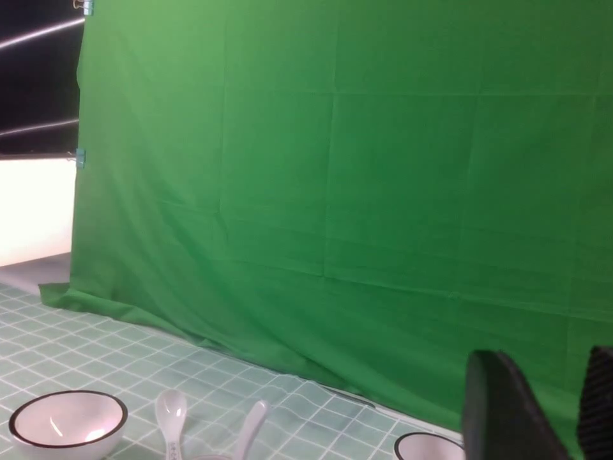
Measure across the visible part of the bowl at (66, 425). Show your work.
Actual size ≈ 11.1 cm
Opposite edges: (9, 425), (124, 425)
Size in the image = 124 - 9 = 115 px
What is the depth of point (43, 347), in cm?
86.5
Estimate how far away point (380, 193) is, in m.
0.786
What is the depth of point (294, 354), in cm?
86.7
